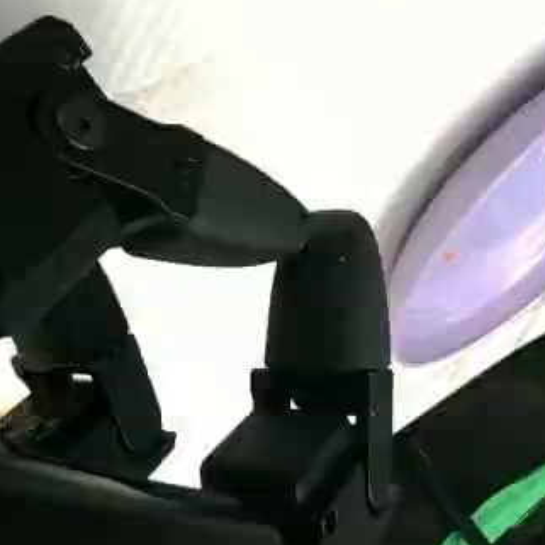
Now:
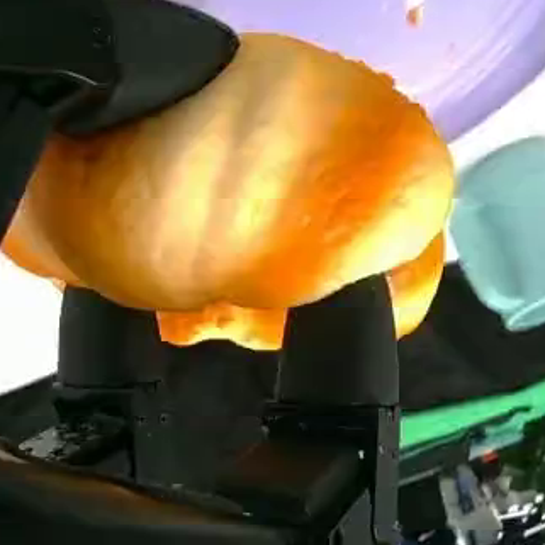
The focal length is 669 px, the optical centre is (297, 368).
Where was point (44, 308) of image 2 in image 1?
hidden
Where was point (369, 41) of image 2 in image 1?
[527, 210]
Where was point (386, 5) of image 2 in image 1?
[538, 188]
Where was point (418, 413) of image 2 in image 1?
out of view
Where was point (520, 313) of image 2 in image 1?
out of view
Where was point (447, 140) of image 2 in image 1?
out of view
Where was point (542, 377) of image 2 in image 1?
out of view
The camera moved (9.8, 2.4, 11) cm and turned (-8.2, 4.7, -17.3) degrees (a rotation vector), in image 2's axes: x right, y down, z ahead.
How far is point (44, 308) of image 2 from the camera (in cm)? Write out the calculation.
In image 1: hidden, so can't triangulate
Estimated depth ~ 38.9 cm
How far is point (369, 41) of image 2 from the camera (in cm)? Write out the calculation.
In image 1: (527, 210)
Lens distortion: small
Without the rotation = (527, 210) rotated by (8.2, -4.7, 17.3) degrees = (526, 182)
Disparity in x = 526 - 369 = 157 px
Pixels from centre = 526 - 297 = 229 px
Depth = (focal length * move right - pixels from centre * move ahead) / disparity = (669 * 9.8 - 229 * 11) / 157 = (6556.2 - 2519) / 157 = 4037.2 / 157 = 25.7 cm
